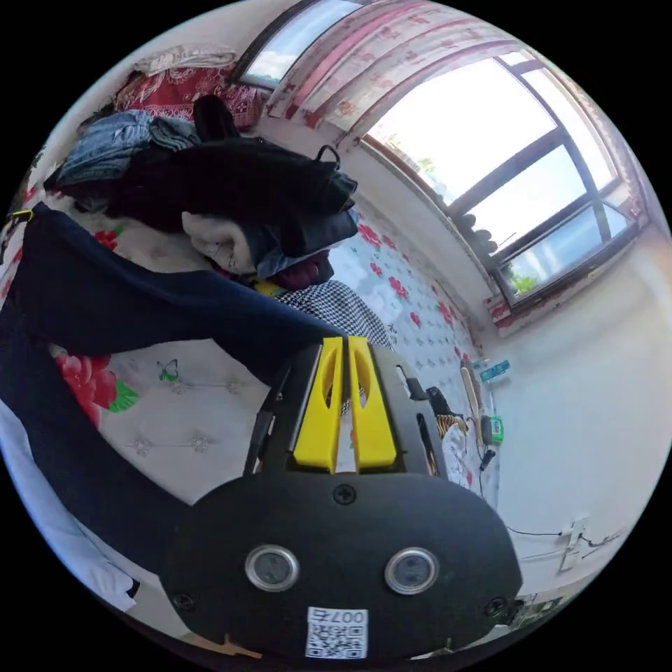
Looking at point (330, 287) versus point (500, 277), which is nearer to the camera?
point (330, 287)

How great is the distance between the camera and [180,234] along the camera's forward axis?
15.59 inches

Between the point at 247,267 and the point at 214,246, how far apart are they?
0.434ft

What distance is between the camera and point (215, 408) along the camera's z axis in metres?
0.32

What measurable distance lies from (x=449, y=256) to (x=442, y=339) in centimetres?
70.4

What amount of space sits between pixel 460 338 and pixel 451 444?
87.4 cm

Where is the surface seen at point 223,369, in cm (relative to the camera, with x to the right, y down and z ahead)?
(-23.5, 5.4, 36.3)

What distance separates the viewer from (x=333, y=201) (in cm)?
23.6

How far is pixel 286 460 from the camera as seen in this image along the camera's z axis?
58 mm

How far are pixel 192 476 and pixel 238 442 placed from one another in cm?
11.4

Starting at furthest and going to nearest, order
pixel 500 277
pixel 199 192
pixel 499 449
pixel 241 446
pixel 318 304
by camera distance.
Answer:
pixel 500 277 > pixel 499 449 > pixel 318 304 > pixel 241 446 > pixel 199 192

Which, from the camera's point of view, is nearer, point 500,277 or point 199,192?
point 199,192

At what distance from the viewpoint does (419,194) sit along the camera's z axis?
3.253 ft

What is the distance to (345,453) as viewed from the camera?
43.9cm

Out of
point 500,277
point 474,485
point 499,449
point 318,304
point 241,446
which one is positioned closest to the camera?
point 241,446

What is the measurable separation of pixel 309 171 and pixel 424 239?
1.32 metres

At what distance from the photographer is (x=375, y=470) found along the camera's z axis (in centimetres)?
5.7

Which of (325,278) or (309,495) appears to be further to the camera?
(325,278)

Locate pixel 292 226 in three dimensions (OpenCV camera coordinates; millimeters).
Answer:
(-60, -153, 229)

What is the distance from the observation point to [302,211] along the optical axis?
23.2 cm

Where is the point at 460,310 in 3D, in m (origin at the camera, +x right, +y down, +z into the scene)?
(1.042, -0.274, 1.475)

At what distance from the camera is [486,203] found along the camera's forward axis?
1.02 metres

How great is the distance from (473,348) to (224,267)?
163.9 cm
